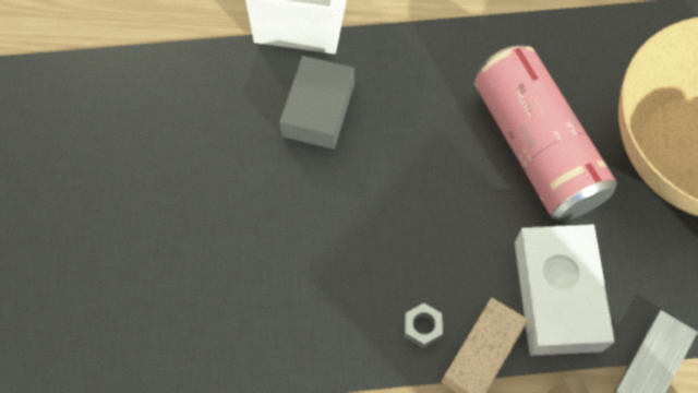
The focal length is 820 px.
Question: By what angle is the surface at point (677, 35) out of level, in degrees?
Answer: 78

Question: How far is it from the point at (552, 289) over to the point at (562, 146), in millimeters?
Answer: 105

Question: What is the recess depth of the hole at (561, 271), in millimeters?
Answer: 6

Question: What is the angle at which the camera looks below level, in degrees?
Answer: 67

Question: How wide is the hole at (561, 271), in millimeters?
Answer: 26

